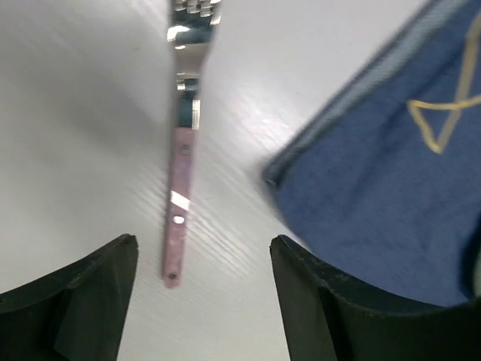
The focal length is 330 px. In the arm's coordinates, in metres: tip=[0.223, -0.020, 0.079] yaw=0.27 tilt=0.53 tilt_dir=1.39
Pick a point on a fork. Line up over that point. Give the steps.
Fork: pixel (182, 159)
Spot straight below the gripper: (182, 192)
Error right in the image: about 0.001 m
Error up in the image: about 0.022 m
Image right, in the arm's axes = (cos(yaw), sin(yaw)) = (cos(0.27), sin(0.27)) = (0.964, 0.267)
Image up, in the arm's axes = (-sin(yaw), cos(yaw)) = (-0.267, 0.964)
Move = error right * image right + error up * image up = 0.001 * (0.964, 0.267) + 0.022 * (-0.267, 0.964) = (-0.005, 0.021) m
New position = tip + move = (0.223, -0.020) + (-0.005, 0.021) = (0.218, 0.001) m
Length of the move = sqrt((-0.005)^2 + 0.021^2) = 0.022 m
Lined up already (within 0.02 m)? 0.022 >= 0.02, so no
